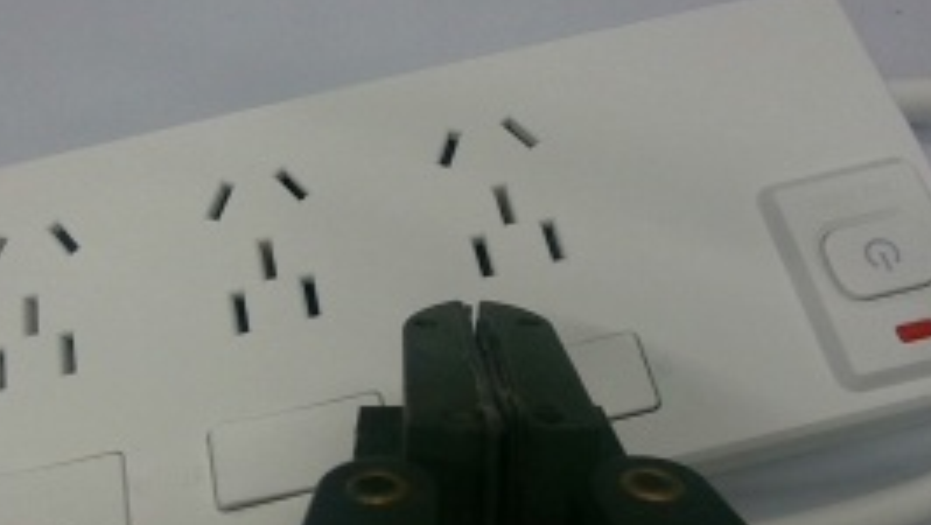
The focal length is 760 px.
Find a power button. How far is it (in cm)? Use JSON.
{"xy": [883, 260], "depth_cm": 12.6}
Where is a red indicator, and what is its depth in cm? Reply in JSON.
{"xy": [922, 330], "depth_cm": 12.2}
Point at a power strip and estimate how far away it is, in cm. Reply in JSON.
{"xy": [89, 334], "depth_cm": 13.5}
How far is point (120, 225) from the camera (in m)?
0.143
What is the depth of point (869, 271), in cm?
12.6
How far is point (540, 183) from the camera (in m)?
0.139
